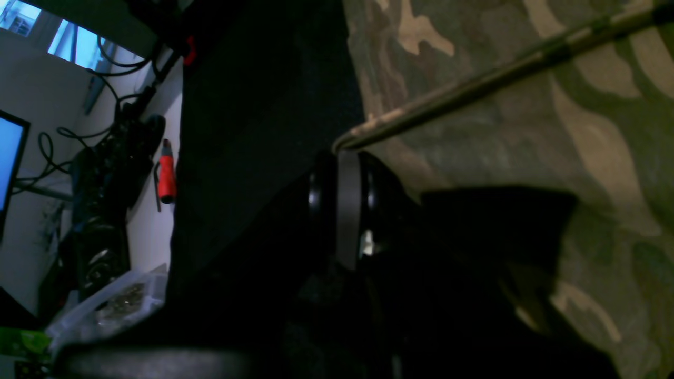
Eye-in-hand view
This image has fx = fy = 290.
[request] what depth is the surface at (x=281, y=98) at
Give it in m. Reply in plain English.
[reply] The z-distance from the camera to the surface at (x=281, y=98) is 0.247 m.
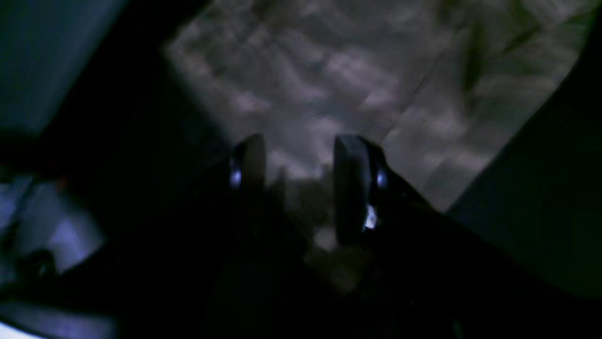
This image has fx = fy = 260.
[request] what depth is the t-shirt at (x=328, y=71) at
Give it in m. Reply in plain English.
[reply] The z-distance from the camera to the t-shirt at (x=328, y=71) is 0.233 m.
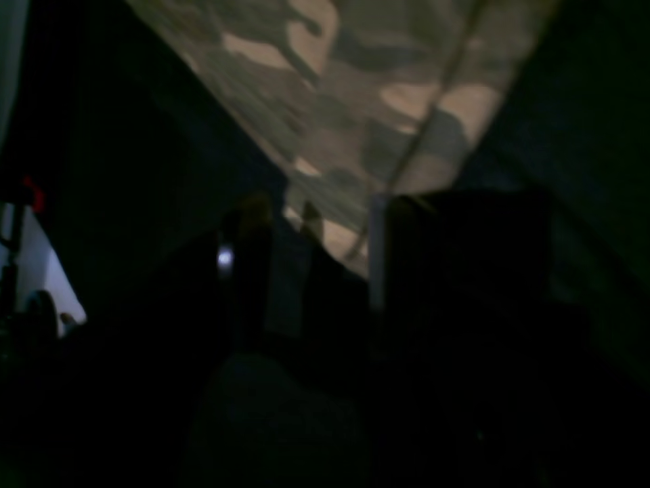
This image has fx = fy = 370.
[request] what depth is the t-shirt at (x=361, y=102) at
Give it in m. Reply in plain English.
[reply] The z-distance from the camera to the t-shirt at (x=361, y=102) is 0.134 m.
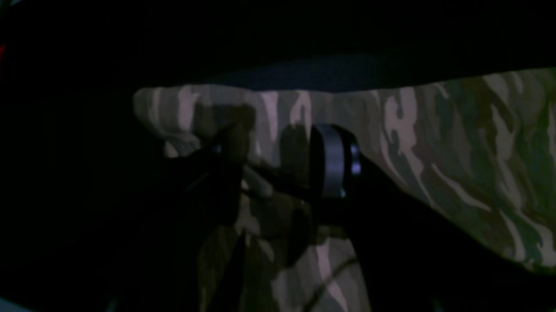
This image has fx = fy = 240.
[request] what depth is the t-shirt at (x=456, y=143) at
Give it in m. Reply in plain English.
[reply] The z-distance from the camera to the t-shirt at (x=456, y=143) is 0.169 m.
